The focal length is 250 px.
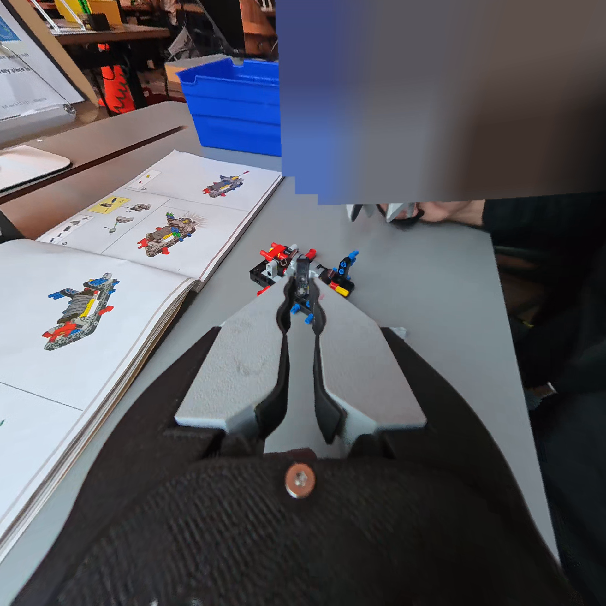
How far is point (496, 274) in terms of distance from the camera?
27.8cm

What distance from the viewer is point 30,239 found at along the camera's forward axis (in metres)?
0.255

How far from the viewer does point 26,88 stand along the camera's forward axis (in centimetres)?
30.9

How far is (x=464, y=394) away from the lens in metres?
0.187

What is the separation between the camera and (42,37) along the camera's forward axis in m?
0.333

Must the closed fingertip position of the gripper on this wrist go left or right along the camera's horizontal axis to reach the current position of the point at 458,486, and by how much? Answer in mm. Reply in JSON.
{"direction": "right", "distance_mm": 32}

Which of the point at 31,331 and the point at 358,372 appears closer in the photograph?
the point at 358,372

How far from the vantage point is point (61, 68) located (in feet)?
1.135

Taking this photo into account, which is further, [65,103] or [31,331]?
[65,103]

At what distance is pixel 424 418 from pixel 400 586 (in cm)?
3.4

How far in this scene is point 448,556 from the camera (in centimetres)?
4.1

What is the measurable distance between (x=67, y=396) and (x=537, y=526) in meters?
0.289

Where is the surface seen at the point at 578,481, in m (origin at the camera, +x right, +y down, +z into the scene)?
(0.202, 0.131, 0.186)

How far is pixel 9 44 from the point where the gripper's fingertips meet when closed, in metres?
0.482

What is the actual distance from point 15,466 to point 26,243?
8.29 inches

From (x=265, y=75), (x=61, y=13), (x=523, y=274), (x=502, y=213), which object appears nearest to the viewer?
(x=502, y=213)

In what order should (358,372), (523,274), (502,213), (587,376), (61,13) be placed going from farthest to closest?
(61,13), (523,274), (502,213), (587,376), (358,372)

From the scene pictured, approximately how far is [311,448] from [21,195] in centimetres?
46.7

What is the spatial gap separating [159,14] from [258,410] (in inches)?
220.51

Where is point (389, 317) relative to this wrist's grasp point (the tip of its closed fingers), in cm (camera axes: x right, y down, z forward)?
(7.9, 2.8, 7.9)

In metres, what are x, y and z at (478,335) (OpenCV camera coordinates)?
(0.154, 0.028, 0.223)

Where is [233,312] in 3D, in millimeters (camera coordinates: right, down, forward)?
(-61, 8, 224)

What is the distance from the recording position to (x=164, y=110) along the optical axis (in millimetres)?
604

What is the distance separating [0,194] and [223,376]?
47.2 centimetres

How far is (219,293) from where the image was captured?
0.781 feet

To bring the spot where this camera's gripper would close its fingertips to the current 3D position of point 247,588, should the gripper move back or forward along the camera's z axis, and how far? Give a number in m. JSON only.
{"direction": "back", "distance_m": 0.114}

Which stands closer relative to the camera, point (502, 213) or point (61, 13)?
point (502, 213)
